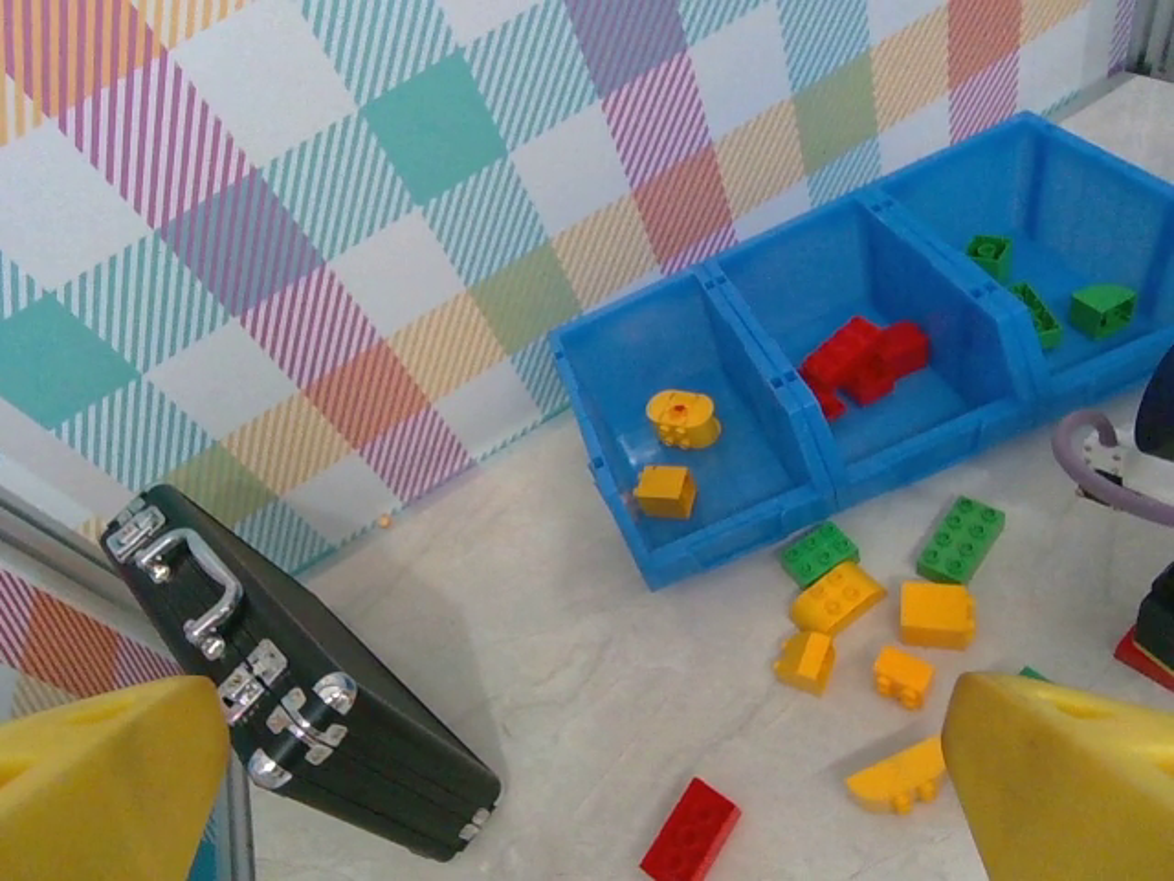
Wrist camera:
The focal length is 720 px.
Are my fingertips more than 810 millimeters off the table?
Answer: no
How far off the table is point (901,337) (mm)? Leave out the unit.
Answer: 39
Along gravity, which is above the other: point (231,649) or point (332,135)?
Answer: point (332,135)
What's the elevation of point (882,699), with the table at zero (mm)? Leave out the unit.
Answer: 0
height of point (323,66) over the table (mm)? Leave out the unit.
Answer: 378
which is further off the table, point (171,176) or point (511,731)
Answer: point (171,176)
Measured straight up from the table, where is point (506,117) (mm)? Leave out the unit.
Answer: 281
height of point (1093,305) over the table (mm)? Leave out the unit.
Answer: 37
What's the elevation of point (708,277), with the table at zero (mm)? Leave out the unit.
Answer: 117
